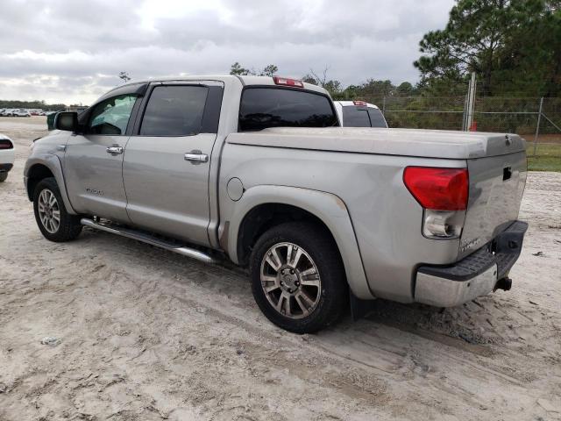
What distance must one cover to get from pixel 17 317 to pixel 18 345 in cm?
50

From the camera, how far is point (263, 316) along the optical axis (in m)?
3.73

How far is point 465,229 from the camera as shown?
2693mm

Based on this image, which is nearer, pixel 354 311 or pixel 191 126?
pixel 354 311

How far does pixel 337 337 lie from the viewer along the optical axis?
3.42 meters

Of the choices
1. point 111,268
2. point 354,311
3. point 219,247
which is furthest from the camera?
point 111,268

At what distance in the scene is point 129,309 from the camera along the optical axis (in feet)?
12.6

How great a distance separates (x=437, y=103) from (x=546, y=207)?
12.5 m

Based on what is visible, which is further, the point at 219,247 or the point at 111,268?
the point at 111,268

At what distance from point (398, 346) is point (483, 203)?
118 centimetres

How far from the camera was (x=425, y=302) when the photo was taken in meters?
2.78

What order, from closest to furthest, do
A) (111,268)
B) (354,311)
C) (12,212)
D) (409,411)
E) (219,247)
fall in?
1. (409,411)
2. (354,311)
3. (219,247)
4. (111,268)
5. (12,212)

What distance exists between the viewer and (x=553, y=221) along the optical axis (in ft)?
22.1

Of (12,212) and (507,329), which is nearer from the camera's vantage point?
(507,329)

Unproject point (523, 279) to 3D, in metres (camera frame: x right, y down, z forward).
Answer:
(2.35, 0.67, 4.50)

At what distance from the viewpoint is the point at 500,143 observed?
9.72ft

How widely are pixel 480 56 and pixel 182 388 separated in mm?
27868

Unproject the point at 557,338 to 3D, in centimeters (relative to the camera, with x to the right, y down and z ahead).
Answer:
(202, 93, 340)

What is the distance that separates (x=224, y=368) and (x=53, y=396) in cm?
101

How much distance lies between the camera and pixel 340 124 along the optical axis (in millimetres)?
4973

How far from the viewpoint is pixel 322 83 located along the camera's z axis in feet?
63.5

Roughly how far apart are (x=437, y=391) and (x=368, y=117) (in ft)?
22.4

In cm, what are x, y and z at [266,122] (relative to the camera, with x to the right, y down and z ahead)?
(-12, -77, 404)
